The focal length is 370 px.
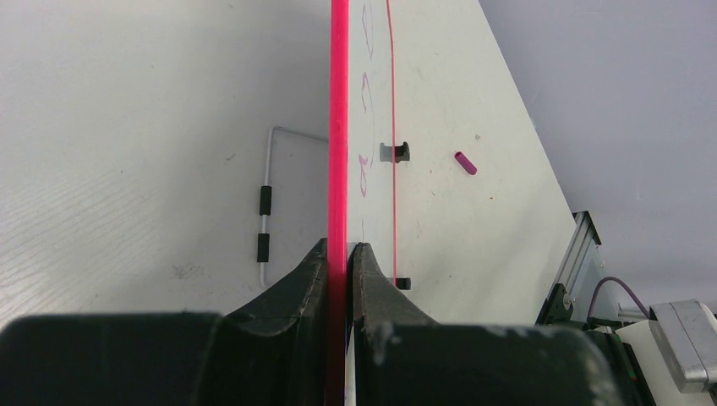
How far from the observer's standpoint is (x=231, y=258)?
1.016 ft

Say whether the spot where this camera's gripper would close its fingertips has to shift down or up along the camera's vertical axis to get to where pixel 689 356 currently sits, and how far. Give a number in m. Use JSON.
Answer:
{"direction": "down", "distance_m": 0.062}

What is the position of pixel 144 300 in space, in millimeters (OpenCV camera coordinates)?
(-156, 68, 267)

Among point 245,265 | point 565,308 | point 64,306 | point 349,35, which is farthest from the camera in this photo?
point 565,308

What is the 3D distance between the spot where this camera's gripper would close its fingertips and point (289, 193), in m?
0.21

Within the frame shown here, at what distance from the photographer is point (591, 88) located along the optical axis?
2.081 feet

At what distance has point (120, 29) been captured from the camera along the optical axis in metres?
0.28

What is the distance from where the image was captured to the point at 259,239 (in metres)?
0.33

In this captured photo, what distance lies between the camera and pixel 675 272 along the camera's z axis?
743 mm

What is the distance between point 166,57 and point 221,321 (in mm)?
323

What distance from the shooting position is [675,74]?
556mm

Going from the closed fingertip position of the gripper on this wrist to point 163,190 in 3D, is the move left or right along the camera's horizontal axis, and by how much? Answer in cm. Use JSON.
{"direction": "left", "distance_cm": 14.5}

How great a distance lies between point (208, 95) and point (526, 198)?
544 mm

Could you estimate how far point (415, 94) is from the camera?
0.48 metres

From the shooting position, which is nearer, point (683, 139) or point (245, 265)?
point (245, 265)

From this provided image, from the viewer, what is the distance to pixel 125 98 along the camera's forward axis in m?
0.27

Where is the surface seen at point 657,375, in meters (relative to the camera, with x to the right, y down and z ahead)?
(0.185, 0.103, 0.222)

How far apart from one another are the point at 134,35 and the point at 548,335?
13.57 inches

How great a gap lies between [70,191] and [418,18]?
1.502ft

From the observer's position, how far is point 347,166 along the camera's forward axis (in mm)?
117

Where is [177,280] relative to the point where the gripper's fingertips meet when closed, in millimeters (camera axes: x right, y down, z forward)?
(-133, 40, 133)

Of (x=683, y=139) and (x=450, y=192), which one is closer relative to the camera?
(x=450, y=192)

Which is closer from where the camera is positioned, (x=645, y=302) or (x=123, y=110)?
(x=123, y=110)

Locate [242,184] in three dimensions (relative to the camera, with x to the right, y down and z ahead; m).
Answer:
(-0.101, -0.020, 0.323)

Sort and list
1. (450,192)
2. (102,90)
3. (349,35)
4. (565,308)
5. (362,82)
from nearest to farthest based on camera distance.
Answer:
(349,35) < (362,82) < (102,90) < (450,192) < (565,308)

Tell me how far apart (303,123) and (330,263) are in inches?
10.97

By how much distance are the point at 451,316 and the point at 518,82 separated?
48.0 centimetres
